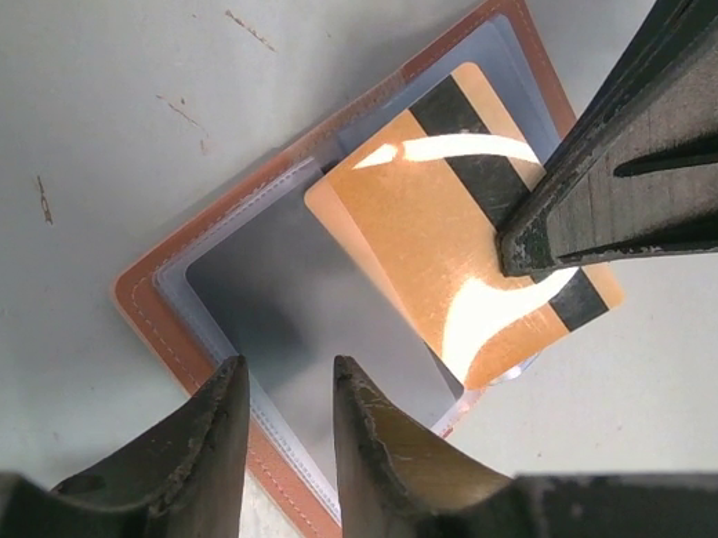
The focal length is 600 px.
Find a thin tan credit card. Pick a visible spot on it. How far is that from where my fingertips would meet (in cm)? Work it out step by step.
Where the fingertips would meet: pixel (289, 371), depth ≈ 14.9 cm
Thin tan credit card: pixel (412, 202), depth ≈ 15.8 cm
Ahead = object depth - fingertip depth = 15.8 - 14.9 = 0.9 cm
Right of the fingertips ≈ 3.3 cm
Down from the fingertips ≈ -4.4 cm
Total distance = √(ahead² + right² + down²) = √(0.9² + 3.3² + (-4.4)²) = 5.6 cm
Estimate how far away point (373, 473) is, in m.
0.08
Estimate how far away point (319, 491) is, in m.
0.17
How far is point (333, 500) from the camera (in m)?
0.18
